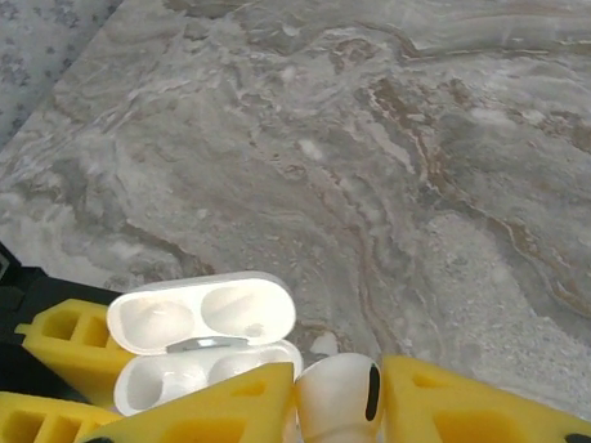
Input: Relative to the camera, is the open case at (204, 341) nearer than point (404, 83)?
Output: Yes
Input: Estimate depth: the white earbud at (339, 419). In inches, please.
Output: 3.5 inches
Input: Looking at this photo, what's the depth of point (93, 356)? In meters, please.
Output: 0.173 meters
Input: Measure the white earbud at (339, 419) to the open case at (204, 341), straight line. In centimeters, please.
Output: 8.0 centimeters
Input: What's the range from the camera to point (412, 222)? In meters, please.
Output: 0.373 meters
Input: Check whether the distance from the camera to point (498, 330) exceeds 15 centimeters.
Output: Yes
